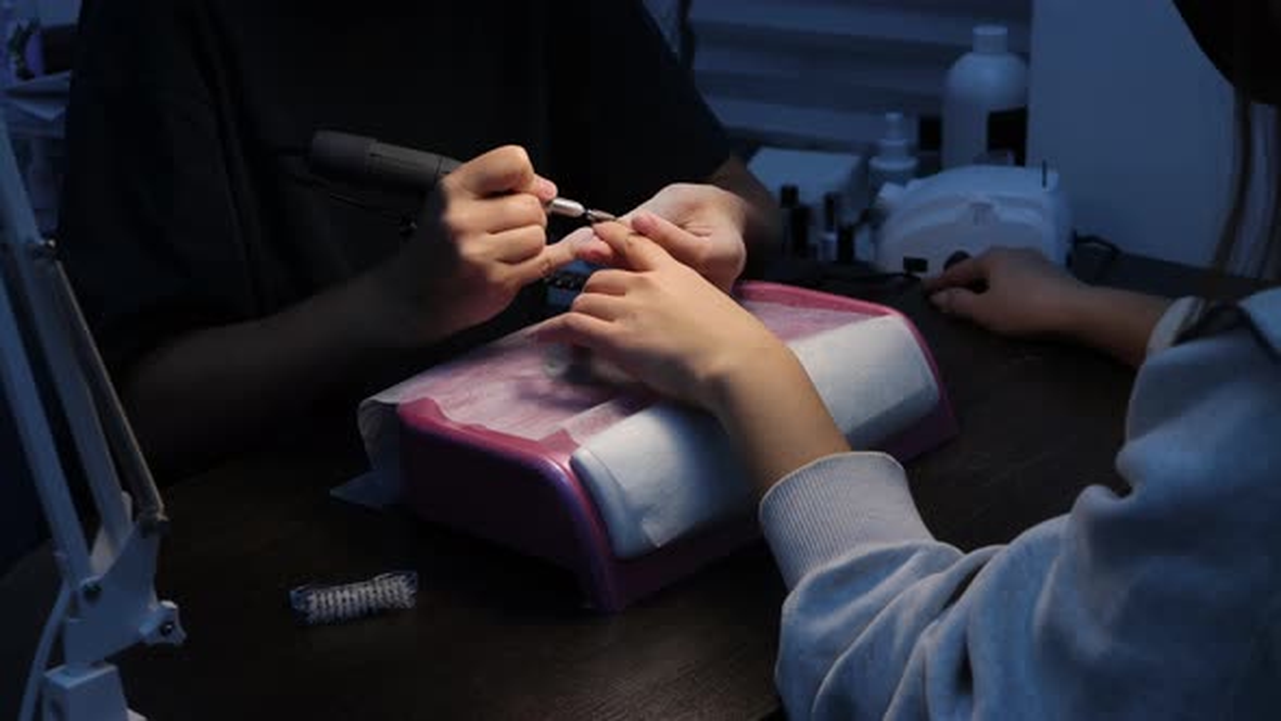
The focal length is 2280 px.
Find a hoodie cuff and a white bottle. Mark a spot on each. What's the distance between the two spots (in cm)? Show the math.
Hoodie cuff: at (839, 511), depth ≈ 109.3 cm
White bottle: at (984, 100), depth ≈ 179.4 cm
Offset in the image plane ≈ 32.7 cm
Depth offset = 179.4 - 109.3 = 70.1 cm
Total distance = √(offset in the image plane² + depth offset²) = √(32.7² + 70.1²) = 77.4 cm
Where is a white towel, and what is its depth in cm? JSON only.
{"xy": [702, 463], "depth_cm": 115.9}
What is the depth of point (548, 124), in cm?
163.3
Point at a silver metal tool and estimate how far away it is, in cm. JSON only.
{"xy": [404, 168], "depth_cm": 131.9}
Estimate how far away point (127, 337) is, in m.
1.32
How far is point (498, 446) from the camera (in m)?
1.16
